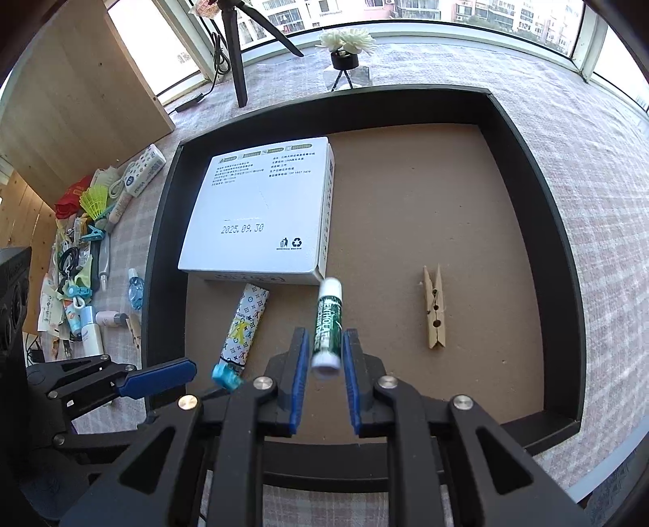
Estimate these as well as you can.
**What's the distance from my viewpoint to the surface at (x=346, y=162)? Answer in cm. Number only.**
21.3

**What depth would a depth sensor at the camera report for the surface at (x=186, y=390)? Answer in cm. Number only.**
19.3

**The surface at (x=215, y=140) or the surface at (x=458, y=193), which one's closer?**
surface at (x=458, y=193)

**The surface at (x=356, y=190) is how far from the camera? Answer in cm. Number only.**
20.3

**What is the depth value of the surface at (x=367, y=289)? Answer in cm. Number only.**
18.1

